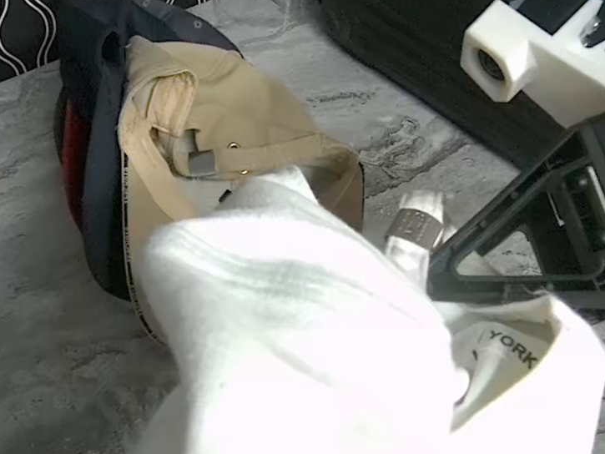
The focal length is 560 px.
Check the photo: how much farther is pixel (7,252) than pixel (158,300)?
32 cm
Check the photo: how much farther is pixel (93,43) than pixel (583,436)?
23 cm
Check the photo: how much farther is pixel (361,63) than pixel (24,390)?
32 cm
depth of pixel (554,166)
22 cm
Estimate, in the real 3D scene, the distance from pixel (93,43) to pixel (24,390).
22 cm
